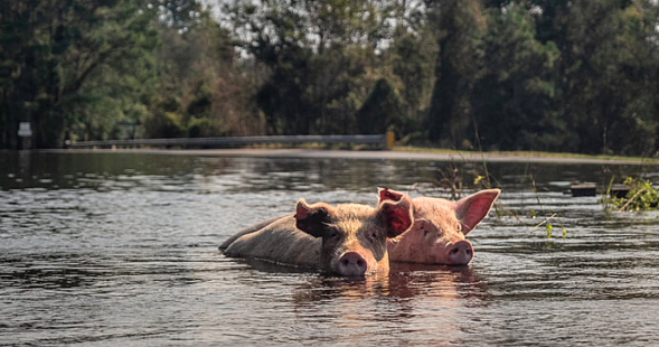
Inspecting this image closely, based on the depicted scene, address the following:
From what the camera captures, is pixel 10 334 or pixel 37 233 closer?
pixel 10 334

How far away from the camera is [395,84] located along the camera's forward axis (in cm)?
7812

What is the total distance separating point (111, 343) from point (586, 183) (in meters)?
28.7

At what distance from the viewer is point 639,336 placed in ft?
31.4

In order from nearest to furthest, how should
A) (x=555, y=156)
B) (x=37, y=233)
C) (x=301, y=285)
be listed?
(x=301, y=285), (x=37, y=233), (x=555, y=156)

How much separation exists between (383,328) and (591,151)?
59119 mm

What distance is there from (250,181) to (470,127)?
3667 cm

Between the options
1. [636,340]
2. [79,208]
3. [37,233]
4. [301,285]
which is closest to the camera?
[636,340]

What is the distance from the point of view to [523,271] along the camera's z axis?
14.2 meters

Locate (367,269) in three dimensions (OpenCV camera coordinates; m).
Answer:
(0.41, 1.02, 13.37)

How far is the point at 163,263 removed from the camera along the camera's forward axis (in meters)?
15.2

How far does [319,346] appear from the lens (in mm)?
9178

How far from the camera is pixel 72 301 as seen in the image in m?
11.8

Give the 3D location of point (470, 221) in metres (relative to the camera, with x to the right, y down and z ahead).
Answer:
(1.76, 0.59, 15.60)

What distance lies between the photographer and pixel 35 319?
10.7 meters

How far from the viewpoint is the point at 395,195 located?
14.7m

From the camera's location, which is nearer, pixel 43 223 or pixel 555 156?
pixel 43 223

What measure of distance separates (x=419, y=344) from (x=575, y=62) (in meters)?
62.2

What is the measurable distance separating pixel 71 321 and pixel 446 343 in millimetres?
3245

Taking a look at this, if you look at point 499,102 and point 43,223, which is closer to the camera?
point 43,223

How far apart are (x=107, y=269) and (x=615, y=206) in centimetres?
1370

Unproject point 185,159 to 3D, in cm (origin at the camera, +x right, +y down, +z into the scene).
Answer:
(-689, -67, 6043)

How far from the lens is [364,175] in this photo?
132 feet
